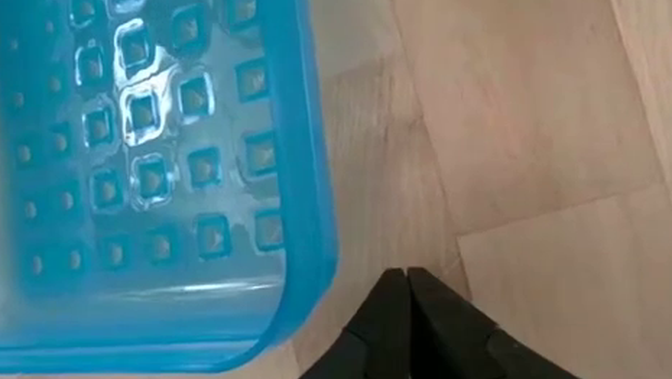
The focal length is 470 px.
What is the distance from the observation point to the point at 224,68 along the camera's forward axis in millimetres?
125

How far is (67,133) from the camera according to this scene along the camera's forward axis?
0.465 ft

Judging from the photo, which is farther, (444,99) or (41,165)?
(41,165)

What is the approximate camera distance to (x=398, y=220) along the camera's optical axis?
0.118 metres

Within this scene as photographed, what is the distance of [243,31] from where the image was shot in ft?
0.408

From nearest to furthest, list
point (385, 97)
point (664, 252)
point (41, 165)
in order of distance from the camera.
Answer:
point (664, 252) → point (385, 97) → point (41, 165)

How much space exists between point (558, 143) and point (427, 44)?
41 millimetres

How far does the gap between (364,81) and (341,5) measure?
22 mm

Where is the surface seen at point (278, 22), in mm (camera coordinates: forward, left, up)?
(122, 14, 42)

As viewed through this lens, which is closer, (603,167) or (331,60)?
(603,167)

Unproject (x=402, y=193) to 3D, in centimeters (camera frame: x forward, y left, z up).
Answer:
(11.8, -1.7, -0.1)

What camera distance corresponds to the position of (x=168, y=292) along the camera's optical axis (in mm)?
129

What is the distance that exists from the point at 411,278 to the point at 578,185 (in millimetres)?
46

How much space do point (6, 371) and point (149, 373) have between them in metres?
0.046

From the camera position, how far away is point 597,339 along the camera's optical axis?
10.2cm

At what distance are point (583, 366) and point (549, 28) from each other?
3.13 inches

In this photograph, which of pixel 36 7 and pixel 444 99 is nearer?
pixel 444 99

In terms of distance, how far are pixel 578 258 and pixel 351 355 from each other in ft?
0.221

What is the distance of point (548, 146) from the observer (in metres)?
0.108

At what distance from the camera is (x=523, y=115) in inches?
4.34

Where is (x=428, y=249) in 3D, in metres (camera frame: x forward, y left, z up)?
(0.115, -0.023, -0.015)

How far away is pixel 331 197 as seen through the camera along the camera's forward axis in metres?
0.122

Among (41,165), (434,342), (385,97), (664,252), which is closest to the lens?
(434,342)
